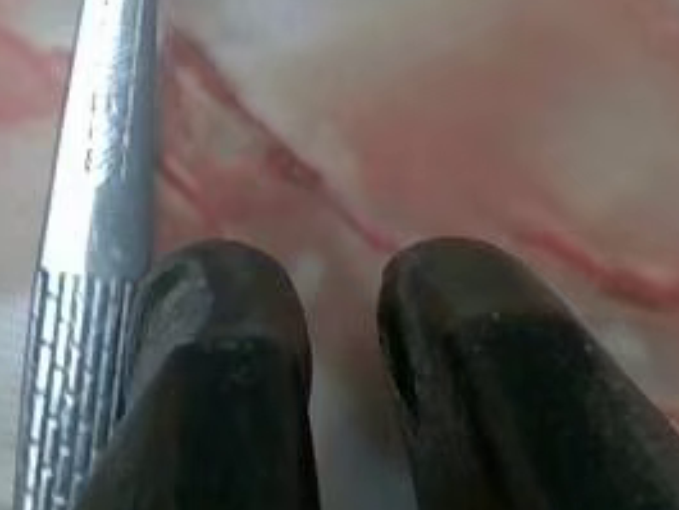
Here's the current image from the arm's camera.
The camera is separated from the spoon near x=111, y=119 by 11.6 centimetres.
The point at x=493, y=272 has a depth from the camera of 9.9 centimetres.
The camera sees the point at x=582, y=172 at a depth of 13.1 centimetres.
The z-distance from the camera to the point at x=480, y=390 is 7.4 centimetres.
The Euclidean distance from the point at x=311, y=175 to the spoon near x=111, y=119 measures 2.4 centimetres.
Along the camera's viewing axis, the point at x=111, y=342 is 10.7 centimetres out.
